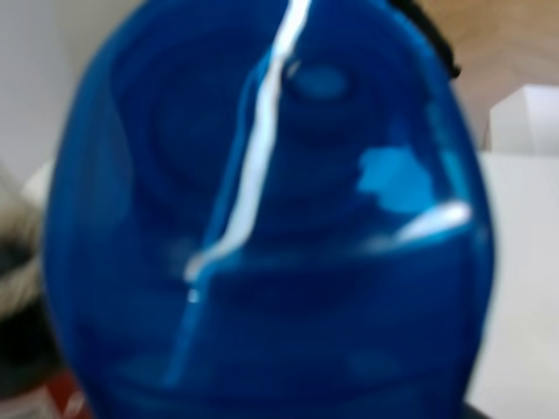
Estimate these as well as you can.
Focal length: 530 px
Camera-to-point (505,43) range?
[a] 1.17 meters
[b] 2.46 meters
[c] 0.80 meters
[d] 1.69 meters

b

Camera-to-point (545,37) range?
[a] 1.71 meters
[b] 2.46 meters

b

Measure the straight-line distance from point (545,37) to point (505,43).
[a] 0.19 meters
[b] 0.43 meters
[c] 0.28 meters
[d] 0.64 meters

a

